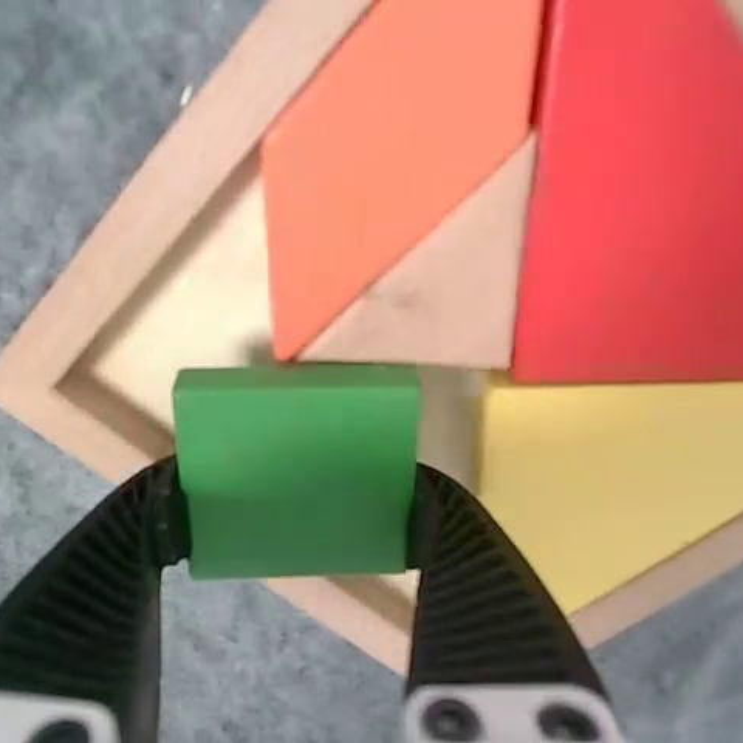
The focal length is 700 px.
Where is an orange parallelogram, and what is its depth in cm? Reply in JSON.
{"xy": [393, 146], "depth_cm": 9.5}
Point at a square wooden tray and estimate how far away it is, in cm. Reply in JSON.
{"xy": [146, 232], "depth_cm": 10.5}
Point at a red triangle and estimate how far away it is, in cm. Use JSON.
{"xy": [657, 184], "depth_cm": 9.6}
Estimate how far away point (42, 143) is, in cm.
10.5
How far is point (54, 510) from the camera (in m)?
0.139
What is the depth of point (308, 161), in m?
0.097
